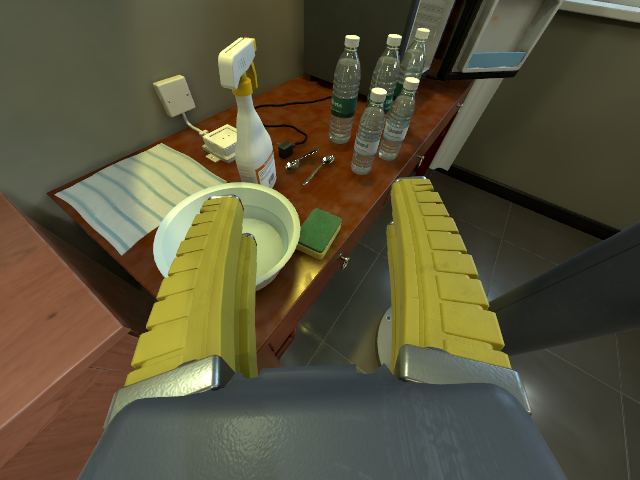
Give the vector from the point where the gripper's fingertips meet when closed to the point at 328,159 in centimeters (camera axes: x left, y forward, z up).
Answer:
(-2.5, 47.9, 20.9)

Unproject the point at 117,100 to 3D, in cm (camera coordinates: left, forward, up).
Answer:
(47.8, 53.3, 32.9)

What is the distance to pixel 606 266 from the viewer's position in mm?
392

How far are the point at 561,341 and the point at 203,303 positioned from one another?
752 millimetres

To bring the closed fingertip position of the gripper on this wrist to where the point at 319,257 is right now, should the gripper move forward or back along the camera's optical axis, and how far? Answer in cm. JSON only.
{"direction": "forward", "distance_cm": 28.7}

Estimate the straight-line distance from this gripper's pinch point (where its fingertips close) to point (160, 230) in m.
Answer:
0.330

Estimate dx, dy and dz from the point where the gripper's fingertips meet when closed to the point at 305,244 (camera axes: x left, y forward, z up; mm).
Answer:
(26, 277, -22)

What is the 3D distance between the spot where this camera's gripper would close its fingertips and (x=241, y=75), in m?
0.340

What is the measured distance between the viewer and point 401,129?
56.2 cm

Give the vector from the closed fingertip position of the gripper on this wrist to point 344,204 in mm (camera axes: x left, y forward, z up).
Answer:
(-59, 387, 70)

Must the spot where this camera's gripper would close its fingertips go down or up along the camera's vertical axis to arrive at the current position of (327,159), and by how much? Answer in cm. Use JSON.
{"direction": "up", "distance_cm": 20.9}

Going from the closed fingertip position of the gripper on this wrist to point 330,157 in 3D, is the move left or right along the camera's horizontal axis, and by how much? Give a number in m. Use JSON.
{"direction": "right", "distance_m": 0.031}

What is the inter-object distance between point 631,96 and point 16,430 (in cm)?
226.6

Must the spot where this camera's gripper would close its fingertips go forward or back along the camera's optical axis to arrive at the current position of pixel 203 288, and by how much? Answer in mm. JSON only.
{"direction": "back", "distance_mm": 66}

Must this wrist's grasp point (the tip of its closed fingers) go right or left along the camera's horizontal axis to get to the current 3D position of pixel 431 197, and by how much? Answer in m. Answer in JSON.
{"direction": "right", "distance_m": 0.056}

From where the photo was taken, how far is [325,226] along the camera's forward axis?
45.0 cm

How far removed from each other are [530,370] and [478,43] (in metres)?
1.424

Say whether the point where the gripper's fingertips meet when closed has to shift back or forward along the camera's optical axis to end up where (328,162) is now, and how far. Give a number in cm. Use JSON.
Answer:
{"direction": "forward", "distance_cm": 47.3}

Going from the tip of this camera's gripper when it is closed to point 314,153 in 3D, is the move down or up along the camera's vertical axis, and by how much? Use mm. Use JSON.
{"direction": "up", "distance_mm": 233}

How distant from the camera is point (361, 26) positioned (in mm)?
699
